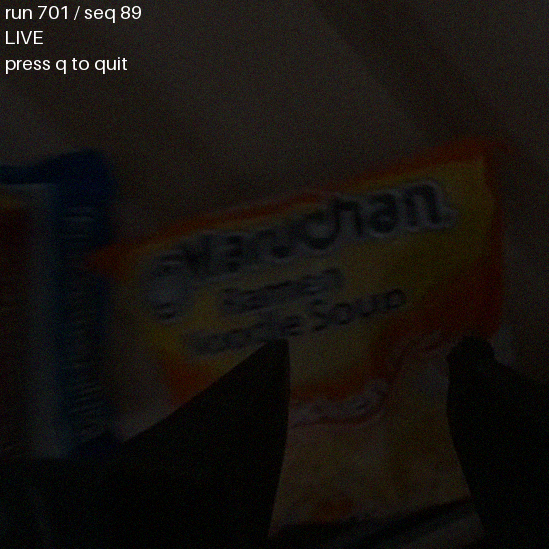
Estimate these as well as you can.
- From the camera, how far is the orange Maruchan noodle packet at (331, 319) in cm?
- ~14.0 cm
